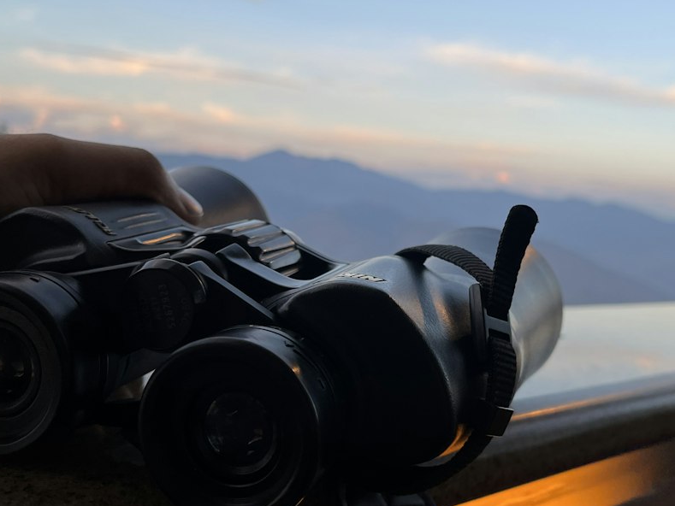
Find the true width of the binocular lens barrel at [238, 426]. Measure in inches. Answer in JSON. -> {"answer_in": 1.7}
How far from the camera would you say the binocular lens barrel at [238, 426] is in inches? Answer in JSON. -> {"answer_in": 11.5}
